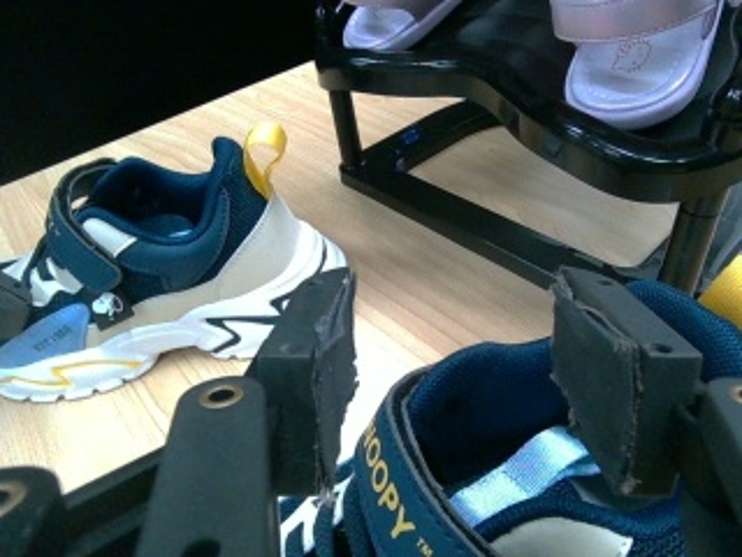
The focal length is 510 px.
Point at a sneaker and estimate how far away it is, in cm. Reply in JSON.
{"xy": [168, 263], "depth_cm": 23.0}
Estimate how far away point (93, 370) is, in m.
0.258
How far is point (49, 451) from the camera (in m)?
0.245
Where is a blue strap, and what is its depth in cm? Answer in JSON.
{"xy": [550, 458], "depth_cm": 15.6}
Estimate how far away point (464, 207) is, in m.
0.334
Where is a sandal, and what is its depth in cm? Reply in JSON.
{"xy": [645, 98], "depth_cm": 19.8}
